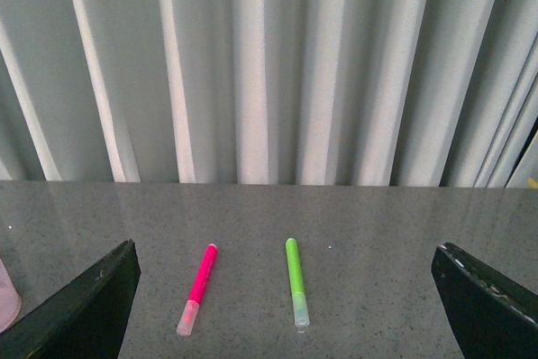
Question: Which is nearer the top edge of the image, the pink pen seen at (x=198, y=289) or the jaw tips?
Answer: the jaw tips

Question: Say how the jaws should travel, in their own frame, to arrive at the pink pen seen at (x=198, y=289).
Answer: left: 7.0 centimetres / down: 26.4 centimetres / forward: 22.3 centimetres

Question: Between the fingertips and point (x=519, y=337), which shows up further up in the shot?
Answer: the fingertips

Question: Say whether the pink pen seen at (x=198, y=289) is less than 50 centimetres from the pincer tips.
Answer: yes

